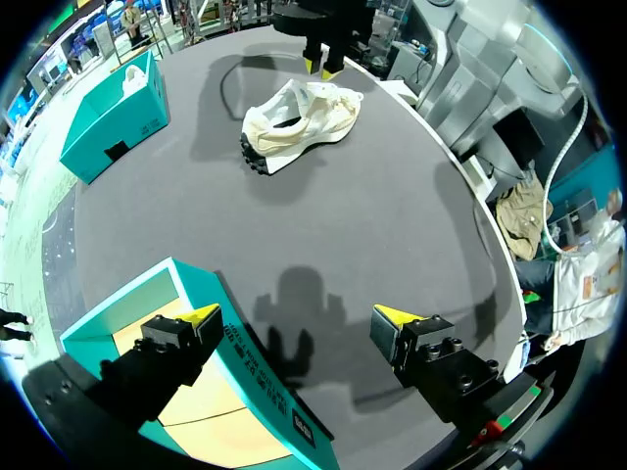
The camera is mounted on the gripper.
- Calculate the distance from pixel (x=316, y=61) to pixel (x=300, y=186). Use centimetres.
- I get 22.9 centimetres.
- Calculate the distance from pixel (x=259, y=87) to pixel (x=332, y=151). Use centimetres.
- I get 28.7 centimetres.
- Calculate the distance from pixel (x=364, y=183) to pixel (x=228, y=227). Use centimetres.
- I get 25.8 centimetres.
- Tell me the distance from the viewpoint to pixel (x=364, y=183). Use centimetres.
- 37.6 centimetres, roughly.
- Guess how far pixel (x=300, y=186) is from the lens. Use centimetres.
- Looks like 35.9 centimetres.
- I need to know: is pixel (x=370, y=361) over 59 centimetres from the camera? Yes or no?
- No.
